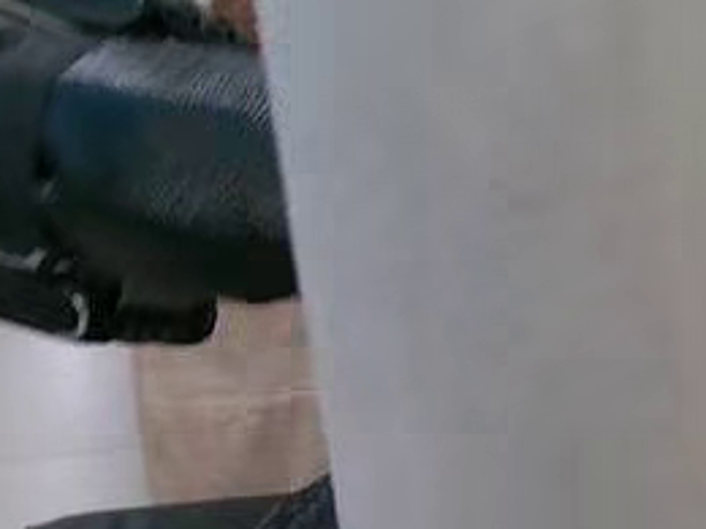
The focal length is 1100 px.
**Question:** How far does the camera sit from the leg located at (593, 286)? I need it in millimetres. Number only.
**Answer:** 51

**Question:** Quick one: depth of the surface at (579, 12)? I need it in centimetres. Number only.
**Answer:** 5.1

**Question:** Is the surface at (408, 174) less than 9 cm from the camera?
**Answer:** Yes

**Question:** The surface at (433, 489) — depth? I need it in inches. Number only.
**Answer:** 2.2

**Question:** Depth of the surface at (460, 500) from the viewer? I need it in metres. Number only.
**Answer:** 0.054

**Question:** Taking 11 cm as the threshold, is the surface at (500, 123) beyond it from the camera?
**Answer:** No

